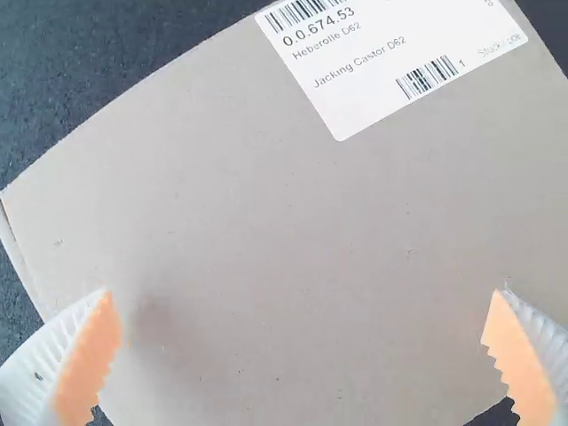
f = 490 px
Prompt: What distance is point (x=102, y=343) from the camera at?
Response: 4.4 inches.

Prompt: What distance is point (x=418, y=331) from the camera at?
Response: 5.1 inches.

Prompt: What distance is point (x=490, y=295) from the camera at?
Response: 5.1 inches.

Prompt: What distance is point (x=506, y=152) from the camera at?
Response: 5.3 inches.

